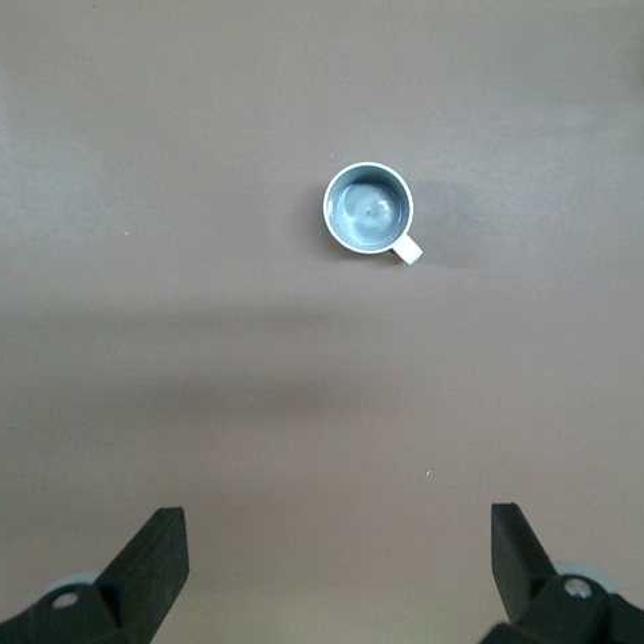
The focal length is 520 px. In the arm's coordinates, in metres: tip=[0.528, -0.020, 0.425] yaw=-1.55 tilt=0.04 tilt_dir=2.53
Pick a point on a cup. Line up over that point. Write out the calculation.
Cup: pixel (366, 197)
Where the gripper would land: (371, 320)
Gap right in the image ≈ -0.003 m
Gap up in the image ≈ 0.134 m
Image right, in the arm's axes = (cos(yaw), sin(yaw)) = (cos(-1.55), sin(-1.55)) = (0.021, -1.000)
Image up, in the arm's axes = (-sin(yaw), cos(yaw)) = (1.000, 0.021)
Move = gap right × image right + gap up × image up = -0.003 × (0.021, -1.000) + 0.134 × (1.000, 0.021) = (0.134, 0.006) m
Target = tip + move = (0.528, -0.020) + (0.134, 0.006) = (0.662, -0.014) m
Length of the move = √(0.134² + 0.006²) = 0.134 m
Lined up before the move (within 0.02 m)? 0.134 ≥ 0.02, so no
